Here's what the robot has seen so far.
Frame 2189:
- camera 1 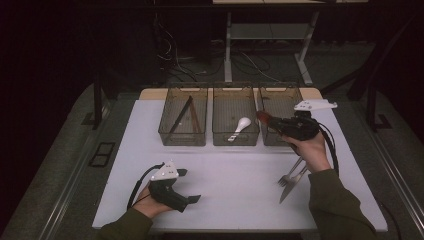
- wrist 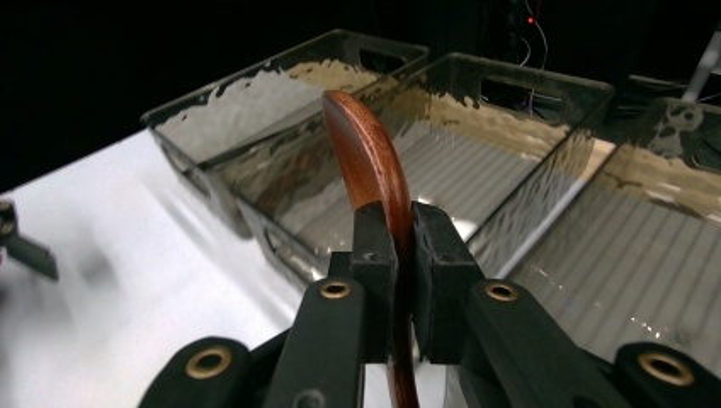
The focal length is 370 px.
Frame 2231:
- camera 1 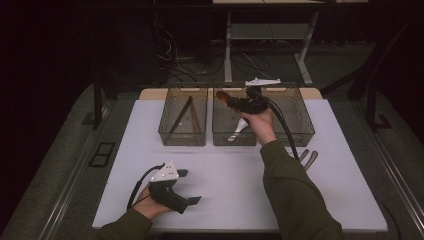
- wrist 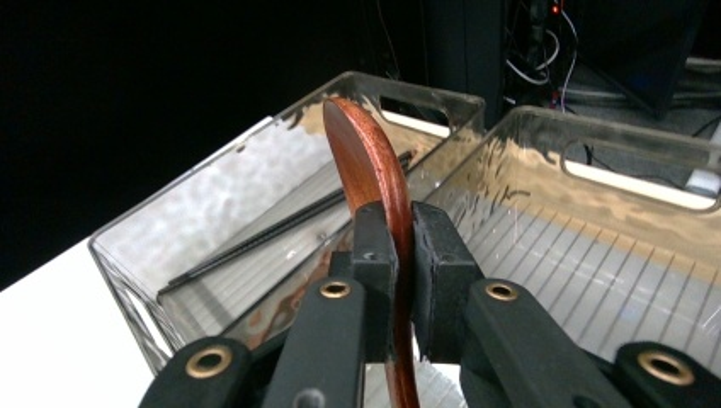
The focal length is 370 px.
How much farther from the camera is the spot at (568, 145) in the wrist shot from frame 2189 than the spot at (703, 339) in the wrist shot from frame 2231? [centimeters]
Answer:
6.0
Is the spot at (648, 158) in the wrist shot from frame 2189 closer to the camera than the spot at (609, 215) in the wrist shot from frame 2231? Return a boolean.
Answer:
False
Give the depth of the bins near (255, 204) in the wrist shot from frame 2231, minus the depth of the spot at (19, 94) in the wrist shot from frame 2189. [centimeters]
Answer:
-42.6
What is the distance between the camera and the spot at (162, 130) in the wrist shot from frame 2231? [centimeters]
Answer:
86.6
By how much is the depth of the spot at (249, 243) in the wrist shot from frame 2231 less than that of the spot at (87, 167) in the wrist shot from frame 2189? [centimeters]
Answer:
13.8
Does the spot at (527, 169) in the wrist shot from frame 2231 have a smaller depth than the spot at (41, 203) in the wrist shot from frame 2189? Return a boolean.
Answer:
True
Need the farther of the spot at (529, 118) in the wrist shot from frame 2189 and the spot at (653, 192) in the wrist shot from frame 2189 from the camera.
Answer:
spot at (529, 118) in the wrist shot from frame 2189
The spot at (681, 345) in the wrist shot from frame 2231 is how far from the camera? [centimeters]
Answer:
19.0
